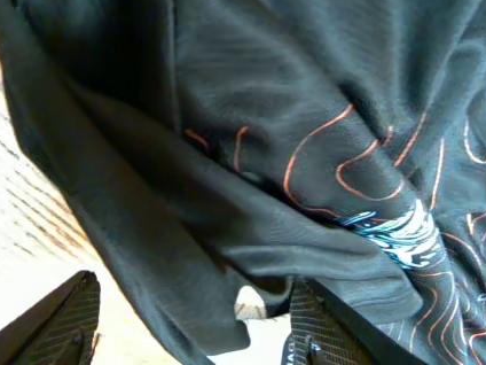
(1) Is the fabric located at (x=272, y=134) found on the right side of the jaws from the camera's view?
Solution: Yep
(2) Going 20 millimetres along the direction the fingers point: short of the fabric located at (x=272, y=134) still?
Solution: Yep
